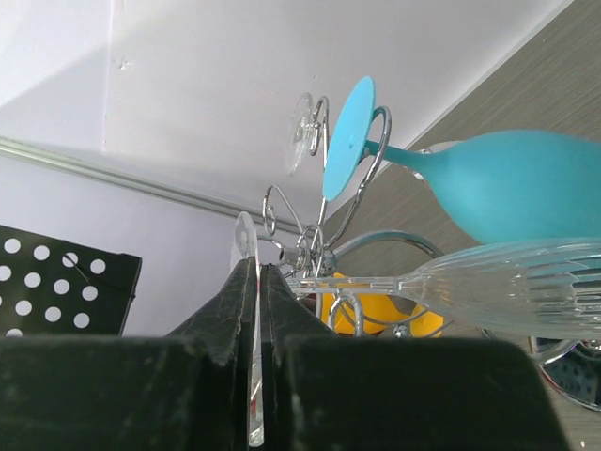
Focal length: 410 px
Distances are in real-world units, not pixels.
The straight-line distance between the spot at (x=130, y=106) and the spot at (x=427, y=344) is 34.4 inches.
The distance between the camera and the spot at (x=200, y=106) comes out to 31.0 inches.
The camera is separated from the spot at (x=401, y=226) by 30.8 inches.
The spot at (x=401, y=226) lies at a distance from the spot at (x=142, y=88) of about 22.0 inches.
The range from the camera to the spot at (x=130, y=106) is 31.2 inches.
Relative to the camera, the spot at (x=240, y=91) sits at a depth of 29.6 inches.
